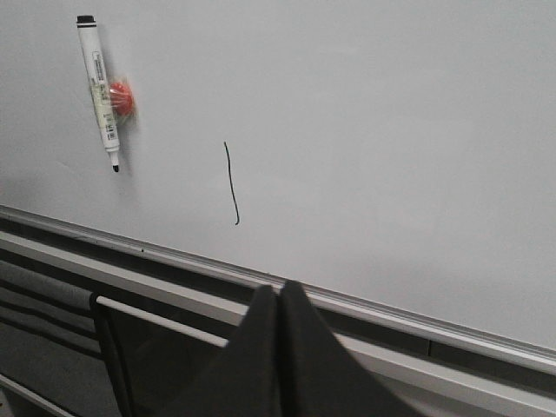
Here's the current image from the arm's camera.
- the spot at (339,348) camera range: 8.0 cm
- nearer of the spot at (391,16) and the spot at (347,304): the spot at (391,16)
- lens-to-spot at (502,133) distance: 26.6 cm
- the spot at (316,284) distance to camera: 38.1 cm
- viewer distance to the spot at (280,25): 30.2 cm
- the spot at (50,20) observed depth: 39.8 cm
